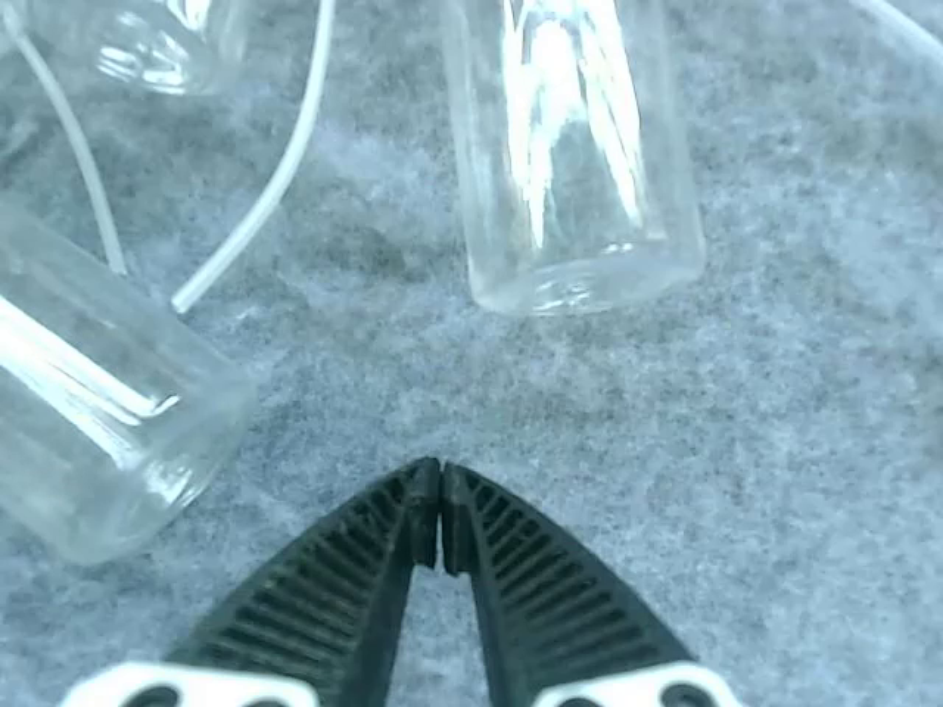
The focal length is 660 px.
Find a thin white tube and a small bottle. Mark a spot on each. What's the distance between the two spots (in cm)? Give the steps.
Thin white tube: at (243, 234), depth: about 14.3 cm
Small bottle: at (578, 184), depth: about 14.3 cm
Gap across the image: about 7.3 cm
Depth gap = 14.3 - 14.3 = 0.0 cm
Straight-line distance = sqrt(gap across the image^2 + depth gap^2) = sqrt(7.3^2 + 0.0^2) = 7.3 cm
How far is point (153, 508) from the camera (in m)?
0.13
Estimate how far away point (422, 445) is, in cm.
13.5
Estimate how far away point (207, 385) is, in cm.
13.5
